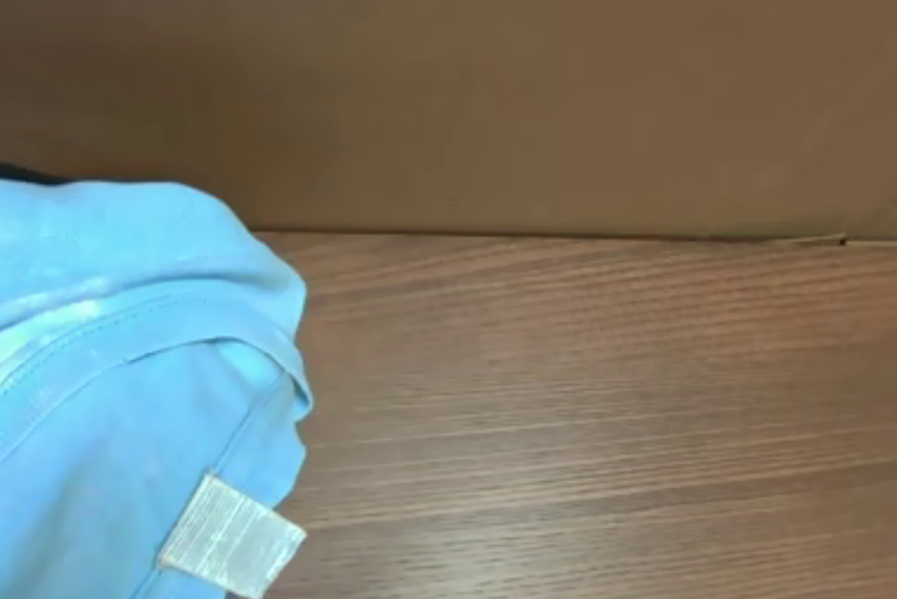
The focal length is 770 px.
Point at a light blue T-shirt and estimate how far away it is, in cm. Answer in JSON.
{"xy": [13, 446], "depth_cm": 20.7}
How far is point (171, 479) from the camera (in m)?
0.221
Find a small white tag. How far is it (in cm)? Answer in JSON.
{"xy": [235, 540], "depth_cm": 23.1}
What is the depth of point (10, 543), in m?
0.204
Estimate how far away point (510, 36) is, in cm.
30.8
